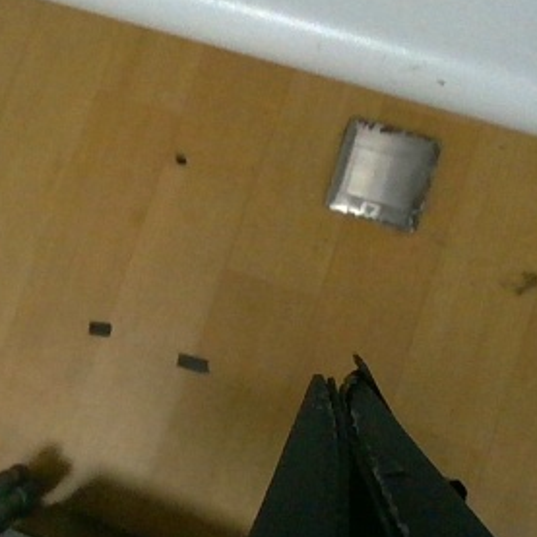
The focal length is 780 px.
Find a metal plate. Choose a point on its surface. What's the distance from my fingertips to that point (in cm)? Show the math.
Where the fingertips would meet: at (303, 390), depth ≈ 10.0 cm
Metal plate: at (382, 173), depth ≈ 93.1 cm
Ahead = object depth − fingertip depth = 93.1 − 10.0 = 83.1 cm
Right of the fingertips ≈ 16.0 cm
Down from the fingertips ≈ -7.4 cm
Distance = √(ahead² + right² + down²) = √(83.1² + 16.0² + (-7.4)²) = 84.9 cm
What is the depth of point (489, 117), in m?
0.186
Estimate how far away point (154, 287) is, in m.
0.944
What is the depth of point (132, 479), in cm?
91.7
